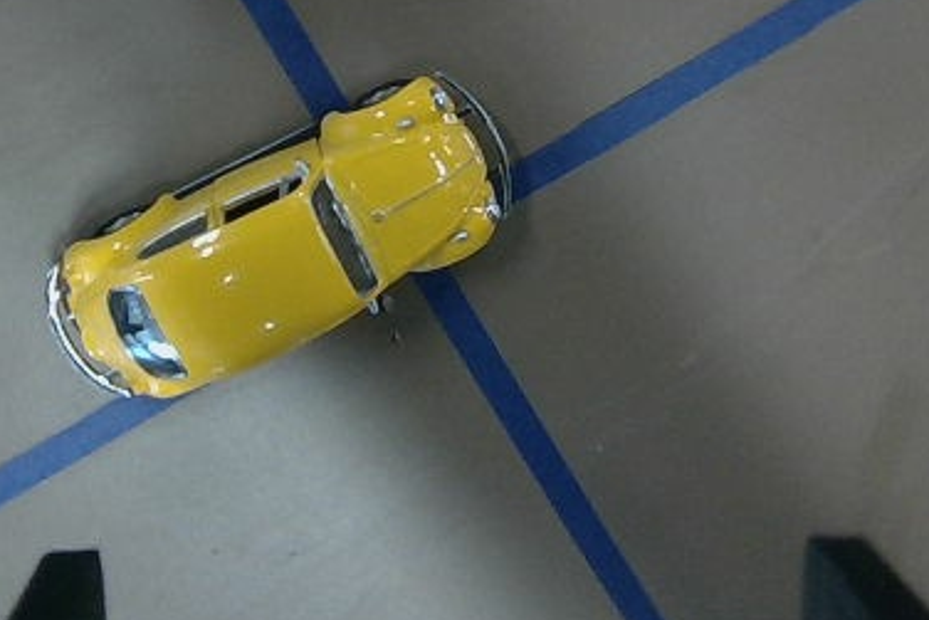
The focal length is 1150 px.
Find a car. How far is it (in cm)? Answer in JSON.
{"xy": [196, 285], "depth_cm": 27.6}
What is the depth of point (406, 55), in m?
0.306
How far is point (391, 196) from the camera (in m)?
0.283
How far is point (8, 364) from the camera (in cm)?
31.7
